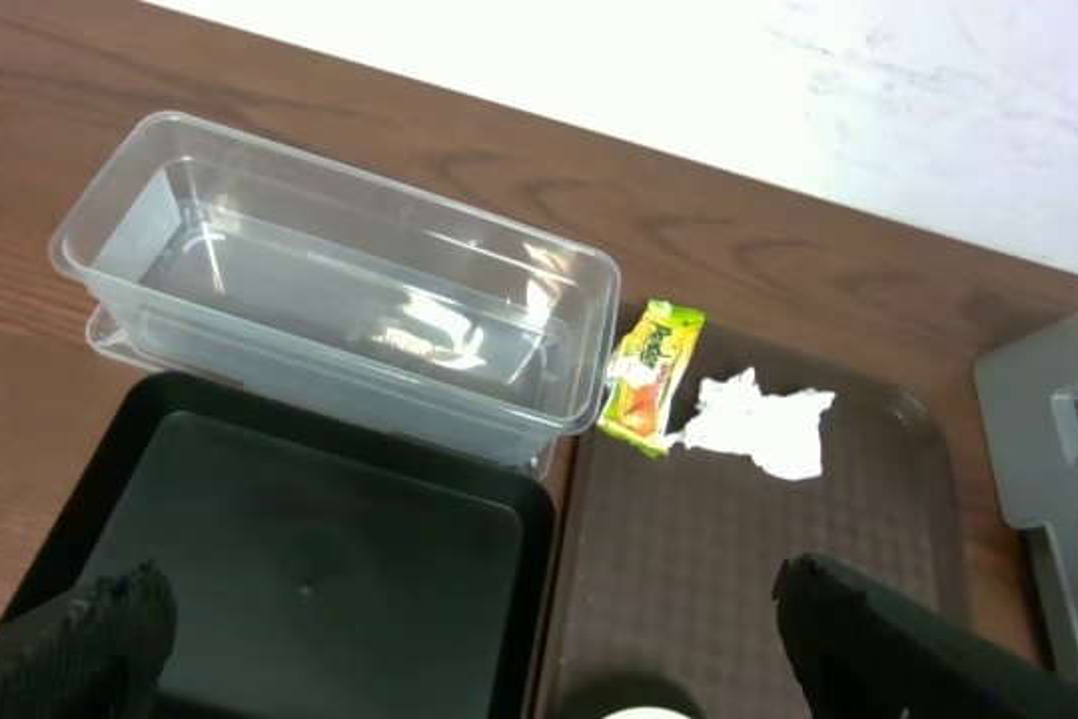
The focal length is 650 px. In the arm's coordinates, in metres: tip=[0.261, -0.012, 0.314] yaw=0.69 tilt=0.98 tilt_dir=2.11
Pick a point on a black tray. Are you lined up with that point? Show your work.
Black tray: pixel (350, 548)
Spot straight below the gripper: (347, 686)
Gap right in the image ≈ -0.005 m
Gap up in the image ≈ 0.077 m
Image right, in the arm's axes = (cos(yaw), sin(yaw)) = (cos(0.69), sin(0.69)) = (0.771, 0.637)
Image up, in the arm's axes = (-sin(yaw), cos(yaw)) = (-0.637, 0.771)
Move = gap right × image right + gap up × image up = -0.005 × (0.771, 0.637) + 0.077 × (-0.637, 0.771) = (-0.053, 0.056) m
Goal = tip + move = (0.261, -0.012) + (-0.053, 0.056) = (0.208, 0.044) m
Length of the move = √((-0.053)² + 0.056²) = 0.077 m
Lined up (within 0.02 m)? 0.077 ≥ 0.02, so no
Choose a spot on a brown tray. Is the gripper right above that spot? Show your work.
Brown tray: pixel (687, 528)
Spot straight below the gripper: (347, 686)
Gap right in the image ≈ 0.225 m
Gap up in the image ≈ 0.102 m
Image right, in the arm's axes = (cos(yaw), sin(yaw)) = (cos(0.69), sin(0.69)) = (0.771, 0.637)
Image up, in the arm's axes = (-sin(yaw), cos(yaw)) = (-0.637, 0.771)
Move = gap right × image right + gap up × image up = 0.225 × (0.771, 0.637) + 0.102 × (-0.637, 0.771) = (0.109, 0.222) m
Goal = tip + move = (0.261, -0.012) + (0.109, 0.222) = (0.370, 0.210) m
Length of the move = √(0.109² + 0.222²) = 0.247 m
Lined up (within 0.02 m)? 0.247 ≥ 0.02, so no
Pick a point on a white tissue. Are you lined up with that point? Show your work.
White tissue: pixel (749, 422)
Spot straight below the gripper: (347, 686)
Gap right in the image ≈ 0.276 m
Gap up in the image ≈ 0.178 m
Image right, in the arm's axes = (cos(yaw), sin(yaw)) = (cos(0.69), sin(0.69)) = (0.771, 0.637)
Image up, in the arm's axes = (-sin(yaw), cos(yaw)) = (-0.637, 0.771)
Move = gap right × image right + gap up × image up = 0.276 × (0.771, 0.637) + 0.178 × (-0.637, 0.771) = (0.099, 0.313) m
Goal = tip + move = (0.261, -0.012) + (0.099, 0.313) = (0.360, 0.301) m
Length of the move = √(0.099² + 0.313²) = 0.328 m
Lined up (within 0.02 m)? 0.328 ≥ 0.02, so no
